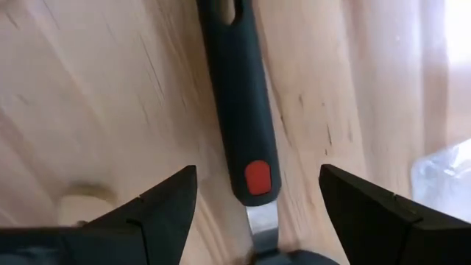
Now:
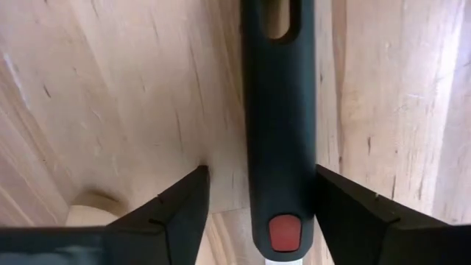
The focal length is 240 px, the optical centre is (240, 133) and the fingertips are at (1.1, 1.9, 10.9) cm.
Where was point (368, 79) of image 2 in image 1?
[287, 50]
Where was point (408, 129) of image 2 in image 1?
[327, 83]
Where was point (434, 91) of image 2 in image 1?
[337, 52]
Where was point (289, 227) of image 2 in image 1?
[260, 171]
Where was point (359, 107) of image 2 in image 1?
[286, 73]
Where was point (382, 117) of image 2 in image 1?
[306, 78]
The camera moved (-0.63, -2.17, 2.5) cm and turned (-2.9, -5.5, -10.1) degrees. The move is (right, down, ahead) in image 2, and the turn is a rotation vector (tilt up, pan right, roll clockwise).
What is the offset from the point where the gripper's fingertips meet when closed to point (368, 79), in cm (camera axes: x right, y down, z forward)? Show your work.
Same point in image 1: (287, 50)
Lens distortion: small
Corrected for the turn = (287, 50) rotated by (2.9, 5.5, 10.1) degrees = (328, 46)
Disparity in x = 328 - 368 = -40 px
Pixels from centre = 328 - 240 = 88 px
Depth = (focal length · move right - pixels from centre · move ahead) / disparity = (240 · (-0.63) - 88 · 2.5) / (-40) = (-151.2 - 220) / (-40) = -371.2 / (-40) = 9.3 cm
Right of the camera = (x - centre x) · depth / focal length = (368 - 240) · 9.3 / 240 = 5.0 cm
Down from the camera = (y - centre y) · depth / focal length = (79 - 133) · 9.3 / 240 = -2.1 cm
From the fingertips = (right, down, depth) - fingertips = (5.0, -2.1, 9.3) - (1.1, 1.9, 10.9) = (3.9, -4.0, -1.6) cm
If I closed now, would that point be between the fingertips? no
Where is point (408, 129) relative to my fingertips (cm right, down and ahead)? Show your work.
Same point in image 1: (327, 83)
Lens distortion: small
Corrected for the turn = (327, 83) rotated by (2.9, 5.5, 10.1) degrees = (364, 87)
Disparity in x = 364 - 408 = -44 px
Pixels from centre = 364 - 240 = 124 px
Depth = (focal length · move right - pixels from centre · move ahead) / disparity = (240 · (-0.63) - 124 · 2.5) / (-44) = (-151.2 - 310) / (-44) = -461.2 / (-44) = 10.5 cm
Right of the camera = (x - centre x) · depth / focal length = (408 - 240) · 10.5 / 240 = 7.3 cm
Down from the camera = (y - centre y) · depth / focal length = (129 - 133) · 10.5 / 240 = -0.2 cm
From the fingertips = (right, down, depth) - fingertips = (7.3, -0.2, 10.5) - (1.1, 1.9, 10.9) = (6.2, -2.1, -0.4) cm
If I closed now, would that point be between the fingertips? no
